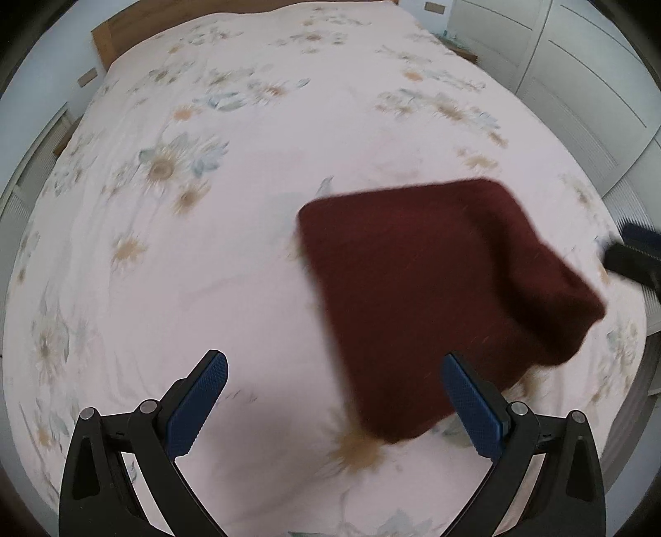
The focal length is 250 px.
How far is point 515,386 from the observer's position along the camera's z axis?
216 millimetres

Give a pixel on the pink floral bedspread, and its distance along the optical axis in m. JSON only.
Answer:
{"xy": [207, 248], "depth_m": 0.264}

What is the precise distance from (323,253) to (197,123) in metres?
0.39

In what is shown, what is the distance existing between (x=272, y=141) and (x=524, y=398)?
48.4 cm

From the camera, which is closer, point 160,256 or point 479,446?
point 479,446

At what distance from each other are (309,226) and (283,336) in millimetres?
110

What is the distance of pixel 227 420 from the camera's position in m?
0.20

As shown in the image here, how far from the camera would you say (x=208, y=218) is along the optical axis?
0.28 metres

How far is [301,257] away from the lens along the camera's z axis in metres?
0.26

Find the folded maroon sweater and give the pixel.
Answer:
(433, 298)

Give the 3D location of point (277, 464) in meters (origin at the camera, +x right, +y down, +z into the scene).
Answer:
(-0.052, 0.171, 0.186)

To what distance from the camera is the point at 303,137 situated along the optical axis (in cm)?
33.9

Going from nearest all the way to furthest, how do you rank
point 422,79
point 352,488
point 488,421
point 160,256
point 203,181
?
point 488,421, point 352,488, point 160,256, point 203,181, point 422,79

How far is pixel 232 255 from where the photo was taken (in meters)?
0.26

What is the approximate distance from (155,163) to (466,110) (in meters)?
0.63

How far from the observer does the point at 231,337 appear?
230mm

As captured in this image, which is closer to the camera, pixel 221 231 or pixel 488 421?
pixel 488 421

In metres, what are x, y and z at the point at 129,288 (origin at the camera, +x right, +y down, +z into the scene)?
(-0.254, 0.011, 0.241)

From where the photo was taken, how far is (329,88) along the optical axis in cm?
41.2
